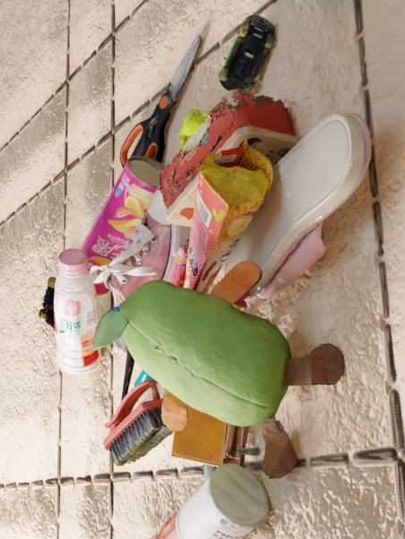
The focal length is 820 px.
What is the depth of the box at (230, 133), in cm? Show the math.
Edge pixels: (161, 195), (284, 105)
Physical span parallel to the image plane ~ 17.3 cm
Span in pixels = sqrt((284 - 161)**2 + (195 - 105)**2) = 152 px
Depth = focal length * physical span / span in pixels = 820 * 17.3 / 152 = 93.3 cm
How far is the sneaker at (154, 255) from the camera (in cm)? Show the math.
Edge pixels: (165, 206), (114, 304)
Physical span parallel to the image plane ~ 14.4 cm
Span in pixels = sqrt((165 - 114)**2 + (304 - 206)**2) = 110 px
Depth = focal length * physical span / span in pixels = 820 * 14.4 / 110 = 107.3 cm
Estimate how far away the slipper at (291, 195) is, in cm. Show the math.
Edge pixels: (355, 114), (230, 267)
Physical span parallel to the image plane ~ 19.9 cm
Span in pixels = sqrt((355 - 230)**2 + (267 - 114)**2) = 198 px
Depth = focal length * physical span / span in pixels = 820 * 19.9 / 198 = 82.4 cm
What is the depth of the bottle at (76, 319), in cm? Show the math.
Edge pixels: (73, 248), (77, 375)
Physical span parallel to the image plane ~ 18.1 cm
Span in pixels = sqrt((77 - 73)**2 + (375 - 248)**2) = 127 px
Depth = focal length * physical span / span in pixels = 820 * 18.1 / 127 = 116.9 cm
